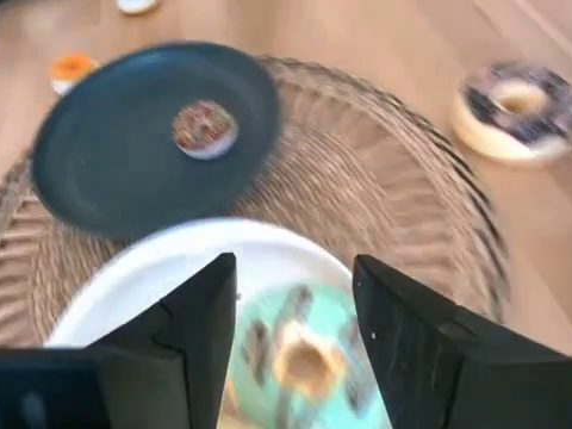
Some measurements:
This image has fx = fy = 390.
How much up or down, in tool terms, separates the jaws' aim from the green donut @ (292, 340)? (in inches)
3 inches down
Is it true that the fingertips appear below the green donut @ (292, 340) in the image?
no
